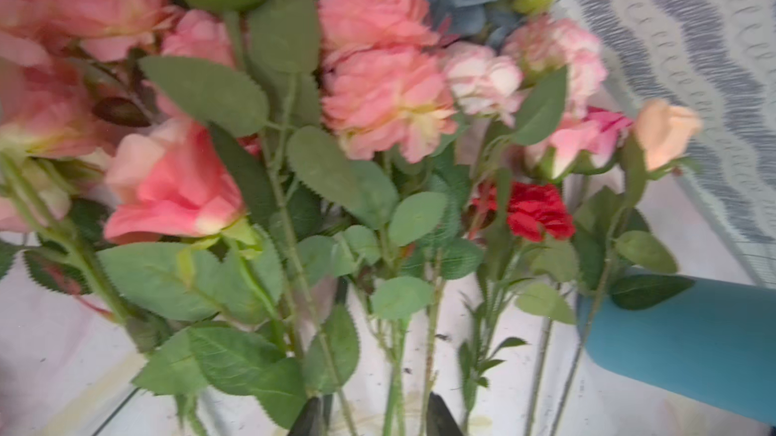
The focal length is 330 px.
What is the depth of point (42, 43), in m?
0.136
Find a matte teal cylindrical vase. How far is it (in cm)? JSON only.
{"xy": [753, 350], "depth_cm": 21.7}
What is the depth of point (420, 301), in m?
0.203
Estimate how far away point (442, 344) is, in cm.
28.1
